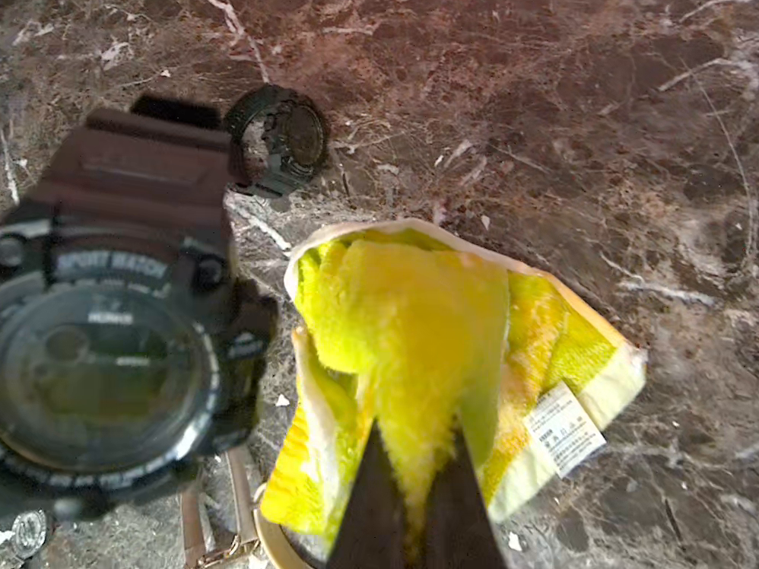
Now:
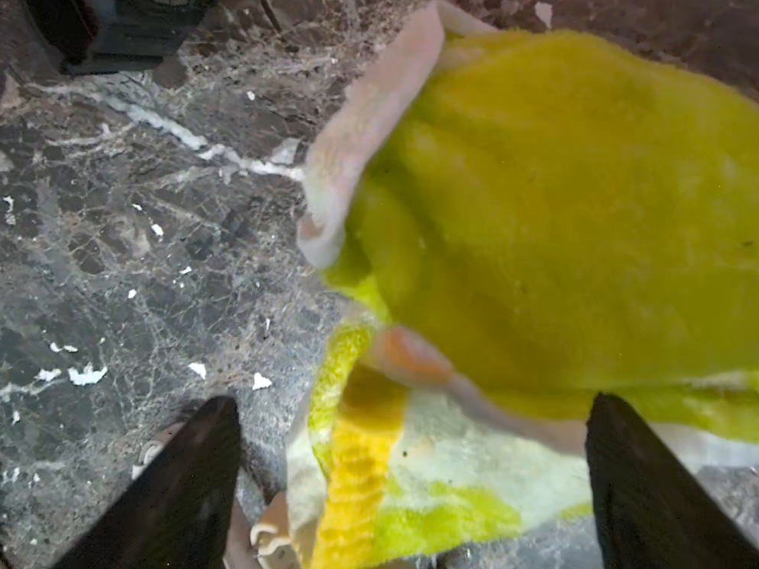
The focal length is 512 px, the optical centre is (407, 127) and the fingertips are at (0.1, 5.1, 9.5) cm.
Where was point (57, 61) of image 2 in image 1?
[230, 183]
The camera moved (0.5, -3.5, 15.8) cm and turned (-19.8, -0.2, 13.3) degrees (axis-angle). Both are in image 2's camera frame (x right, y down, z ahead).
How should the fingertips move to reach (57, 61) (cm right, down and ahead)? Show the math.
Match in image 1: (230, 183)
Lens distortion: small
Corrected for the turn = (230, 183) rotated by (19.8, 0.2, -13.3) degrees = (228, 45)
Parallax in x = 228 - 57 = 171 px
Pixels from centre = 228 - 407 = -179 px
Depth = (focal length × move right - pixels from centre × move ahead) / parallax = (512 × 0.5 - (-179) × 15.8) / 171 = (256 - (-2828.2)) / 171 = 3084.2 / 171 = 18.0 cm
Right of the camera = (x - centre x) × depth / focal length = (57 - 407) × 18.0 / 512 = -12.3 cm
Down from the camera = (y - centre y) × depth / focal length = (61 - 127) × 18.0 / 512 = -2.3 cm
From the fingertips = (right, down, depth) - fingertips = (-12.3, -2.3, 18.0) - (0.1, 5.1, 9.5) = (-12.4, -7.4, 8.5) cm
If I closed now, would that point be between the fingertips? no
